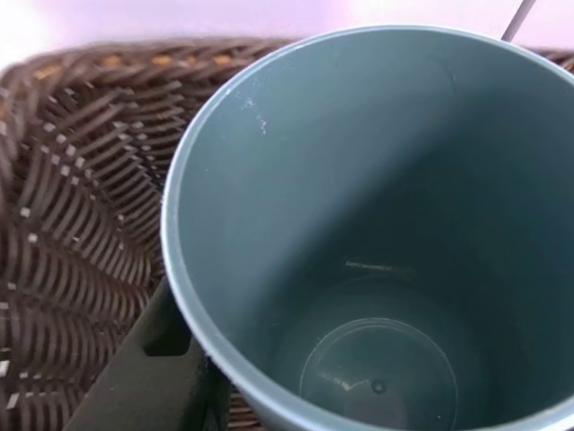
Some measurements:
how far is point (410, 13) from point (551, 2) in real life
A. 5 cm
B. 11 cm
A.
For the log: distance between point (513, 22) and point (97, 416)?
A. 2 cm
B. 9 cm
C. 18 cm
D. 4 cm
C.
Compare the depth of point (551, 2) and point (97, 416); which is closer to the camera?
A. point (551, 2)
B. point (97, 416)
B.
